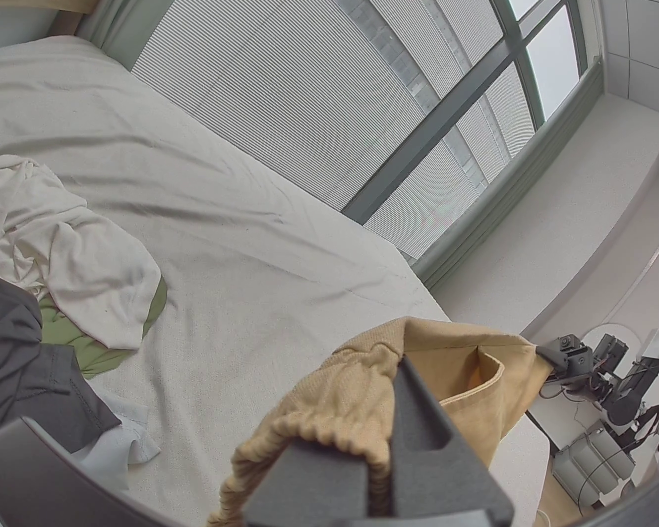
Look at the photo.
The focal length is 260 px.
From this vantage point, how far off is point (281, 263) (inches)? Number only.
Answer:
23.4
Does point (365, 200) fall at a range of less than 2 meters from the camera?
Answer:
yes
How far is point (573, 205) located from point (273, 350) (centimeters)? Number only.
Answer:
227.0
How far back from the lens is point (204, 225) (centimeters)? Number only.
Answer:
48.7
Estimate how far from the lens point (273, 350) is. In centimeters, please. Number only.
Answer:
40.4
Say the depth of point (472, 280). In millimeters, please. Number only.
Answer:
1897
